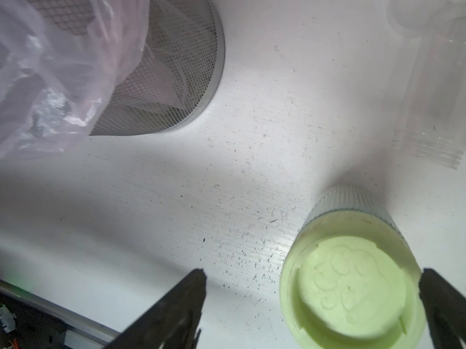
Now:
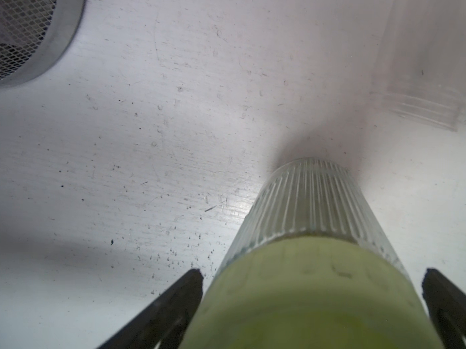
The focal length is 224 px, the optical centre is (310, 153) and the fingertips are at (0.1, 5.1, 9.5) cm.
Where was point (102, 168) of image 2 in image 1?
[207, 185]
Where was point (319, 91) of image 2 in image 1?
[357, 139]
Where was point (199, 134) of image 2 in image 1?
[273, 166]
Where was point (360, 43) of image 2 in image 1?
[385, 107]
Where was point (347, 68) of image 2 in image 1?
[376, 123]
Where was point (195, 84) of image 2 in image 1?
[274, 132]
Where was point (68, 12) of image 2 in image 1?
[210, 90]
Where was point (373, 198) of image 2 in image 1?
[399, 222]
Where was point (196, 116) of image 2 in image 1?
[272, 153]
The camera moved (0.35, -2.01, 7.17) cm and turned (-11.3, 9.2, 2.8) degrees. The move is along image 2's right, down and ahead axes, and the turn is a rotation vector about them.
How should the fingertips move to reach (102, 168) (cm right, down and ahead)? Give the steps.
Same point in image 1: (207, 185)
Lens distortion: small
Corrected for the turn = (207, 185) rotated by (11.3, -9.2, -2.8) degrees = (162, 148)
Parallax in x = 162 − 102 = 60 px
Pixels from centre = 162 − 310 = -148 px
Depth = (focal length × move right − pixels from centre × move ahead) / parallax = (224 × 0.35 − (-148) × 7.17) / 60 = (78.4 − (-1061.16)) / 60 = 1139.56 / 60 = 19.0 cm
Right of the camera ≈ -17.8 cm
Down from the camera ≈ 1.2 cm
From the fingertips = (right, down, depth) − fingertips = (-17.8, 1.2, 19.0) − (0.1, 5.1, 9.5) = (-17.9, -3.9, 9.5) cm
Is that point where the fingertips would close? no
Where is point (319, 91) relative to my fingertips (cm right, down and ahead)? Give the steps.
Same point in image 1: (357, 139)
Lens distortion: small
Corrected for the turn = (357, 139) rotated by (11.3, -9.2, -2.8) degrees = (319, 93)
Parallax in y = 93 − 91 = 2 px, too small to triangulate
Depth by eye ≈ 17.7 cm
Right of the camera ≈ 0.7 cm
Down from the camera ≈ -4.5 cm
From the fingertips = (right, down, depth) − fingertips = (0.7, -4.5, 17.7) − (0.1, 5.1, 9.5) = (0.6, -9.6, 8.2) cm
Is that point where the fingertips would close? no
